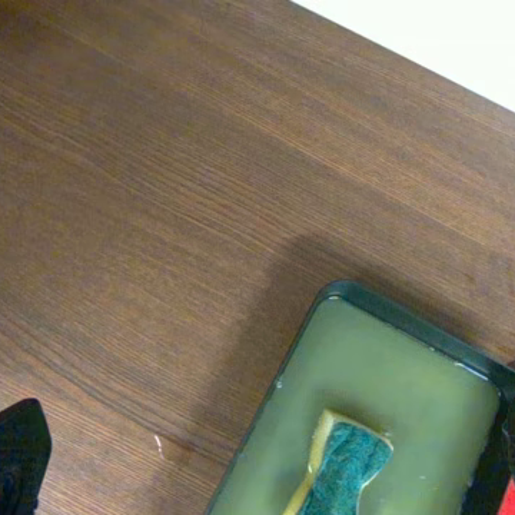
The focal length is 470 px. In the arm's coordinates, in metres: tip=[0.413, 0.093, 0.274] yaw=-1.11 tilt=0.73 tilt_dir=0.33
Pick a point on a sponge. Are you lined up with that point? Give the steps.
Sponge: pixel (351, 451)
Spot straight below the gripper: (238, 395)
Gap right in the image ≈ 0.081 m
Gap up in the image ≈ -0.037 m
Image right, in the arm's axes = (cos(yaw), sin(yaw)) = (cos(-1.11), sin(-1.11)) = (0.445, -0.896)
Image up, in the arm's axes = (-sin(yaw), cos(yaw)) = (0.896, 0.445)
Move = gap right × image right + gap up × image up = 0.081 × (0.445, -0.896) + (-0.037) × (0.896, 0.445) = (0.003, -0.089) m
New position = tip + move = (0.413, 0.093) + (0.003, -0.089) = (0.416, 0.004) m
Length of the move = √(0.003² + (-0.089)²) = 0.089 m
Lined up (within 0.02 m)? 0.089 ≥ 0.02, so no
